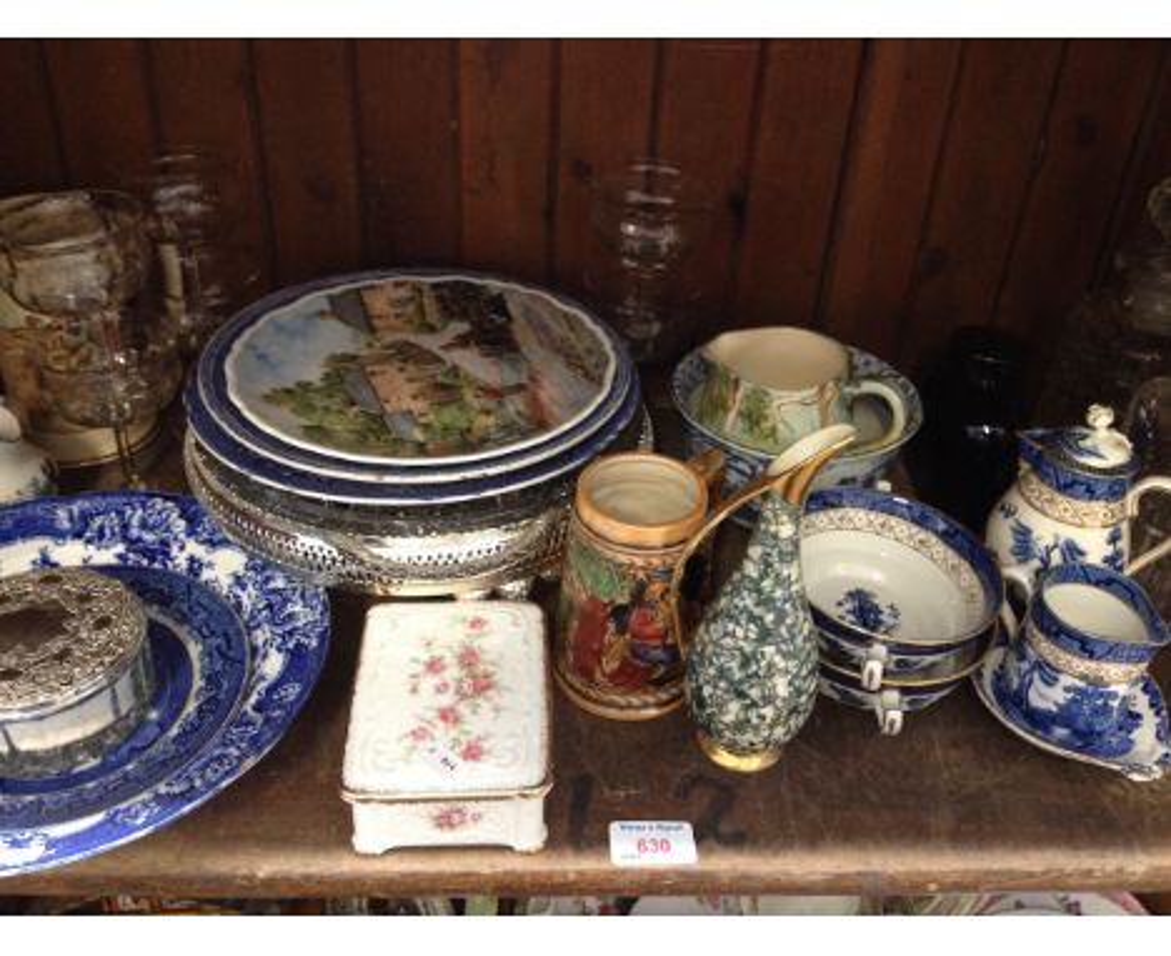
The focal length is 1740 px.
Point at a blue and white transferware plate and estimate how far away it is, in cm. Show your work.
Pixel: (401, 489)
Endpoints: (211, 454), (616, 439)
Size in the image = sqrt((616 - 211)**2 + (454 - 439)**2) = 405 px
Real size ~ 23.3 cm
Distance from the camera = focal length * real size / size in the image = 1740 * 23.3 / 405 = 100.1 cm
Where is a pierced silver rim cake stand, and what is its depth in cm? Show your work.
Pixel: (399, 531)
Endpoints: (213, 516), (564, 541)
Size in the image = sqrt((564 - 213)**2 + (541 - 516)**2) = 352 px
Real size ~ 20.2 cm
Distance from the camera = focal length * real size / size in the image = 1740 * 20.2 / 352 = 99.9 cm
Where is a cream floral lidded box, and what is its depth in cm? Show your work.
Pixel: (449, 727)
Endpoints: (434, 844), (466, 601)
Size in the image = sqrt((466 - 434)**2 + (844 - 601)**2) = 245 px
Real size ~ 12.8 cm
Distance from the camera = focal length * real size / size in the image = 1740 * 12.8 / 245 = 90.9 cm
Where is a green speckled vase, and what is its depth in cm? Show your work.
Pixel: (761, 624)
Endpoints: (734, 769), (799, 441)
Size in the image = sqrt((799 - 734)**2 + (769 - 441)**2) = 334 px
Real size ~ 17.6 cm
Distance from the camera = focal length * real size / size in the image = 1740 * 17.6 / 334 = 91.7 cm
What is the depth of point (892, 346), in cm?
131.4
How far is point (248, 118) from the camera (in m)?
1.189
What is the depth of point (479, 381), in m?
1.086
